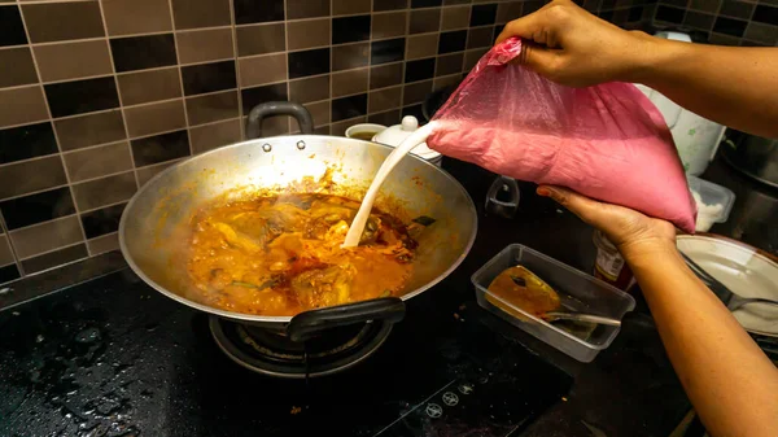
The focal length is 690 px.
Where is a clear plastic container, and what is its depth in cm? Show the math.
Position in the image: (568, 295)
Endpoints: (481, 267), (619, 328)
Apparent size = sqrt((619 - 481)^2 + (328 - 267)^2) = 151 px
True size ≈ 16.2 cm
Distance from the camera = focal length * true size / apparent size = 690 * 16.2 / 151 = 74.0 cm
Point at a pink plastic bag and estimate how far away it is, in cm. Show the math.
Position in the image: (564, 138)
Endpoints: (453, 96), (683, 179)
Apparent size = sqrt((683 - 453)^2 + (179 - 96)^2) = 245 px
True size ≈ 21.7 cm
Distance from the camera = focal length * true size / apparent size = 690 * 21.7 / 245 = 61.1 cm
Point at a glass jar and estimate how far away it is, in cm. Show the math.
Position in the image: (611, 263)
Endpoints: (594, 231), (624, 289)
Apparent size = sqrt((624 - 594)^2 + (289 - 231)^2) = 65 px
True size ≈ 7.2 cm
Distance from the camera = focal length * true size / apparent size = 690 * 7.2 / 65 = 76.4 cm
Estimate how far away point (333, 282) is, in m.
0.679
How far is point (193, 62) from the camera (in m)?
0.760
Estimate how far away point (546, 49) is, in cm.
57.9
